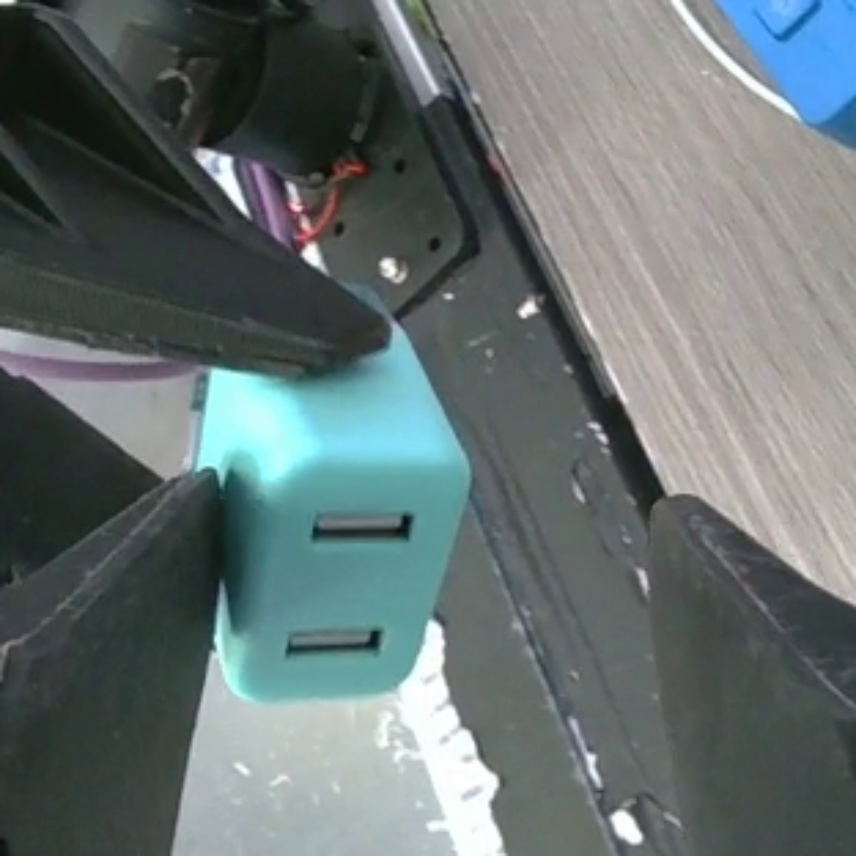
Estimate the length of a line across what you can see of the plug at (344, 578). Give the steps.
Physical size ≈ 4.2 cm
Endpoints: (323, 377), (357, 696)
Size in pixels = sqrt((357 - 323)^2 + (696 - 377)^2) = 321 px
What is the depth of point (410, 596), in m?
0.146
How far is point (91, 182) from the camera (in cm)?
16.0
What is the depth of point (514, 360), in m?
0.432
